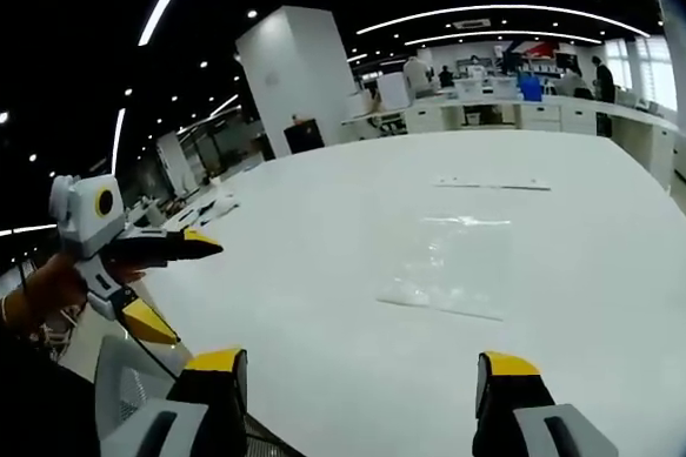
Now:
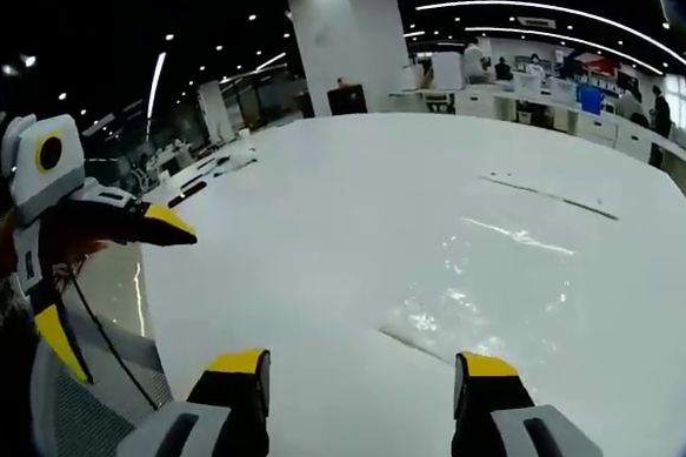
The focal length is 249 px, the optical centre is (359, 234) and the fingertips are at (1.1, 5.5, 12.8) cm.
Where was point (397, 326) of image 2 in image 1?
[395, 297]
